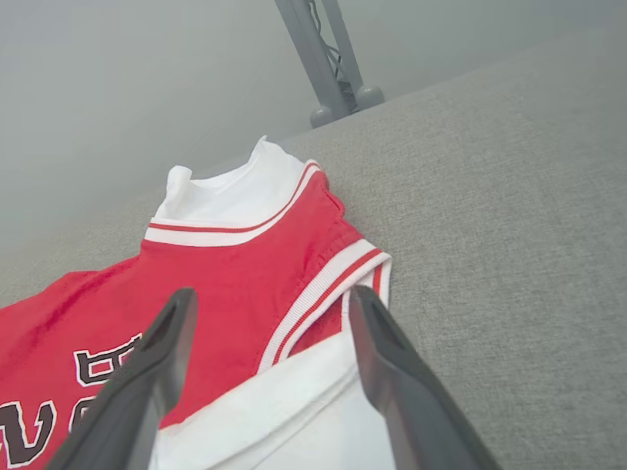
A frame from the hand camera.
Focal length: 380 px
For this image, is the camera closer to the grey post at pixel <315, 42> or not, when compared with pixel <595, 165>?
No
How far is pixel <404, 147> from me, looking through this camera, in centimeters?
It's roughly 26.8cm from the lens.
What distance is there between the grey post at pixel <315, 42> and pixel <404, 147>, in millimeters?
Roughly 347mm in a straight line.
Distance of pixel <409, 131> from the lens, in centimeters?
Around 28.0cm.
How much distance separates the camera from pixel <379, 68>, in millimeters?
Somewhere near 568mm.
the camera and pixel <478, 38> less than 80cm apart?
Yes
